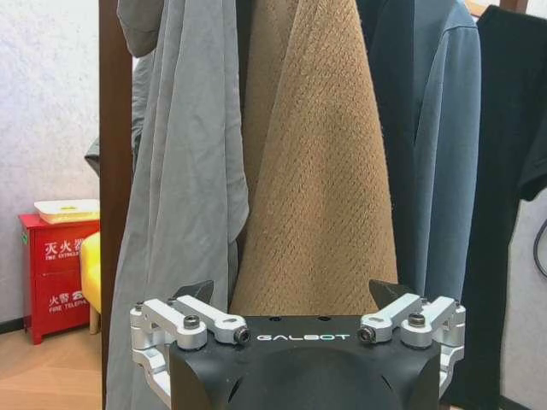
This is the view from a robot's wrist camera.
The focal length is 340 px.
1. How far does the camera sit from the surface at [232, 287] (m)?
Approx. 0.29 m
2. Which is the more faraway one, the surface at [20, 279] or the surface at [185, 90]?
The surface at [20, 279]
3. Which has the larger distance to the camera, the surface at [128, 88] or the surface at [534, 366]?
The surface at [534, 366]
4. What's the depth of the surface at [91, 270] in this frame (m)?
Approx. 1.48 m
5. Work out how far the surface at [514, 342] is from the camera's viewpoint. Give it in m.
Approx. 1.40 m
